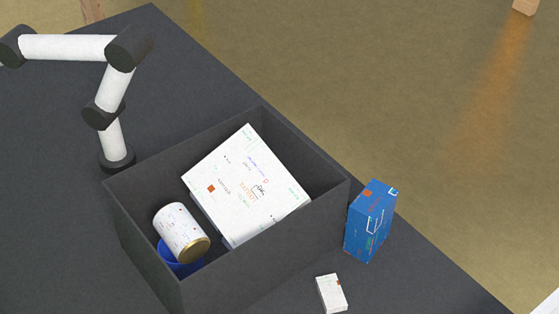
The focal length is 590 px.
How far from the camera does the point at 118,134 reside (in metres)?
1.417

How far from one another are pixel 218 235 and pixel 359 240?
12.70 inches

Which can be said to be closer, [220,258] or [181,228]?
[220,258]

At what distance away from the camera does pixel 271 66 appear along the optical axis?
9.343 ft

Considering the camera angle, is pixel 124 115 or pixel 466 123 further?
pixel 466 123

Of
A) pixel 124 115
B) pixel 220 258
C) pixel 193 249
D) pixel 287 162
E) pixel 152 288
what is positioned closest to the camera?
pixel 220 258

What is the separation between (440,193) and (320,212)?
1.235m

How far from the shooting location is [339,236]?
4.269 ft

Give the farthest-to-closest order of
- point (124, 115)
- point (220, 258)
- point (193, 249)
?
point (124, 115)
point (193, 249)
point (220, 258)

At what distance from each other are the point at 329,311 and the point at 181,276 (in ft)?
1.023

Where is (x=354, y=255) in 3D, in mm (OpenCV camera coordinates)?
(166, 219, 1307)

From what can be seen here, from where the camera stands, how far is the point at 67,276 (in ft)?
4.164

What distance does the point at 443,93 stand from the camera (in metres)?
2.712

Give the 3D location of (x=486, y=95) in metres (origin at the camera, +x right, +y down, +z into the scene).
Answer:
(0.956, -0.287, 2.709)

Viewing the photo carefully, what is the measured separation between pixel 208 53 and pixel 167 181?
0.676 m

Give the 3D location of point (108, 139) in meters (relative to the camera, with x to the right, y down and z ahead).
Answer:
(-0.411, -0.043, 1.411)

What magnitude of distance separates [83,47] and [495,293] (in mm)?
1528

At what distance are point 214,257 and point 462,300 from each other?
0.540 metres

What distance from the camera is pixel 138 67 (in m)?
1.792

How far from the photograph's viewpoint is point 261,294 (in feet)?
4.024

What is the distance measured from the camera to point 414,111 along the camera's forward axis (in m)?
2.622

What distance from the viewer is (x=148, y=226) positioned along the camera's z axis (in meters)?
1.337

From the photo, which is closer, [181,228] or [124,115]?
[181,228]
